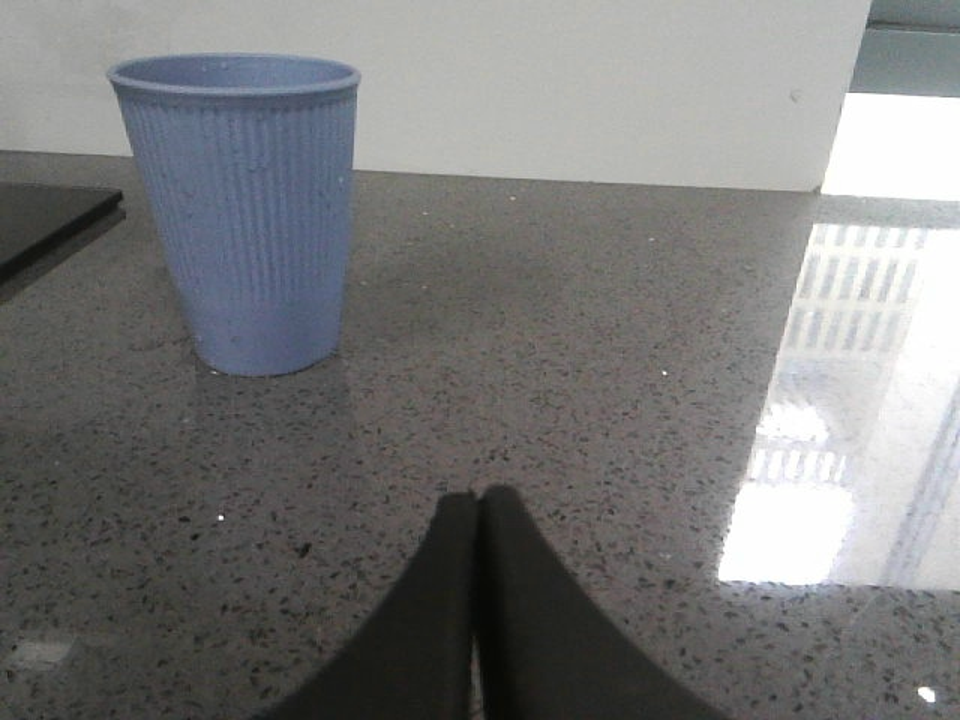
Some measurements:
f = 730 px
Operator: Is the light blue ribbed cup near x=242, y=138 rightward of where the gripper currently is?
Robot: No
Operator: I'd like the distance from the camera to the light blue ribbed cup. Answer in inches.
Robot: Approximately 9 inches
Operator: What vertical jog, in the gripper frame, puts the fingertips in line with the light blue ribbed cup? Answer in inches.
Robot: Up: 2 inches
